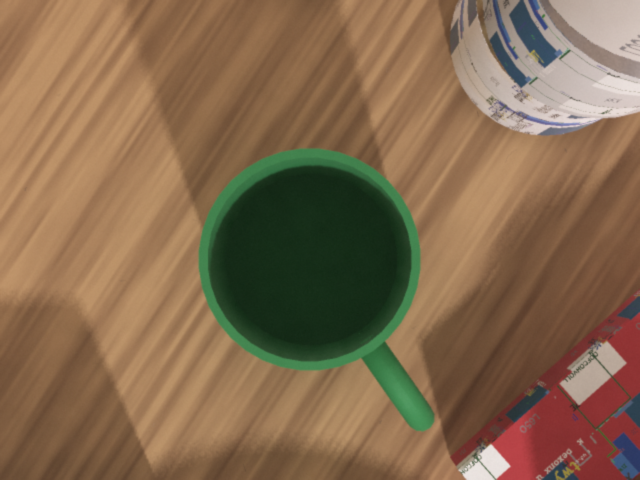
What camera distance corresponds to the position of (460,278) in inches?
23.97

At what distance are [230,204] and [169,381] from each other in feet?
0.334

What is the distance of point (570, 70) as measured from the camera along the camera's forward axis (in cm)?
42.3

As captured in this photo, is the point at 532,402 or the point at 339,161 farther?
the point at 532,402

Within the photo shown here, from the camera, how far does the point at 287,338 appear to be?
1.984ft

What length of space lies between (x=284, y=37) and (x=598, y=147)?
0.130 m

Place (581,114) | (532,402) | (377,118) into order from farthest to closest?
(377,118), (532,402), (581,114)

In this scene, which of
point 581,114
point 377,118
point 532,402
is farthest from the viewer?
point 377,118

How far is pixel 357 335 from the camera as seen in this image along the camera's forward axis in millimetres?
581

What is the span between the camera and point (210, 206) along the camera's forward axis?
23.99 inches

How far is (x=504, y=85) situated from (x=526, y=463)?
142 millimetres

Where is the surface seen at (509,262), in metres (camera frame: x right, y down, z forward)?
(0.074, 0.009, 0.609)

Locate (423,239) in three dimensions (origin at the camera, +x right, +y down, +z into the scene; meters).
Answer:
(0.040, 0.000, 0.609)

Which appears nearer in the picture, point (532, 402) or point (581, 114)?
point (581, 114)

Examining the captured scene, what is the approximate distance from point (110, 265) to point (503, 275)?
153 mm

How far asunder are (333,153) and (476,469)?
0.137 m

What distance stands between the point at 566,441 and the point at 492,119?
0.129m

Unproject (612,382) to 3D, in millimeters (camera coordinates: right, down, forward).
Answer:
(107, 52, 570)

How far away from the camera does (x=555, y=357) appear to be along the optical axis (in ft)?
1.997

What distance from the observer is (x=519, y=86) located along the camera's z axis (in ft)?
1.626

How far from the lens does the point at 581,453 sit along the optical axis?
570mm

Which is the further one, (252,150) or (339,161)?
(252,150)

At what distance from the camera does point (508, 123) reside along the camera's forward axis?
0.593m
